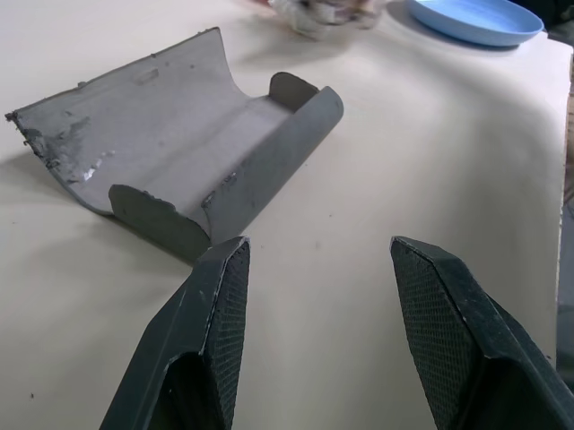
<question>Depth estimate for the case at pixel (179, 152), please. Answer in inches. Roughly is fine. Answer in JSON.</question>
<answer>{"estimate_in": 8}</answer>
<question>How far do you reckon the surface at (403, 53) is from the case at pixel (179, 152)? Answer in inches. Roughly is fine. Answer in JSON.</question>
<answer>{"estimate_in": 12}</answer>
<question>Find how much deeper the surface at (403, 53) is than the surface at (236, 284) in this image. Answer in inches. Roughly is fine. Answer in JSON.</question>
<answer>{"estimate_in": 12}</answer>
